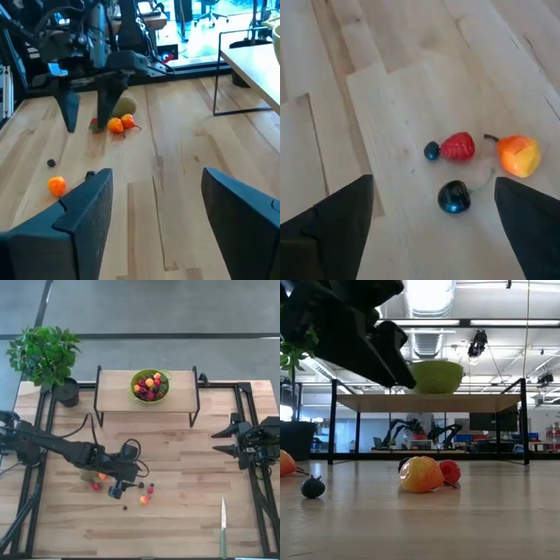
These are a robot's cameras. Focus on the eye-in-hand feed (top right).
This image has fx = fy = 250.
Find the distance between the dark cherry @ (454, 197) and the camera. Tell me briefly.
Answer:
Relative to the camera, the dark cherry @ (454, 197) sits at a depth of 18.7 centimetres.
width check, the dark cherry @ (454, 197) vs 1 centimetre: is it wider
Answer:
yep
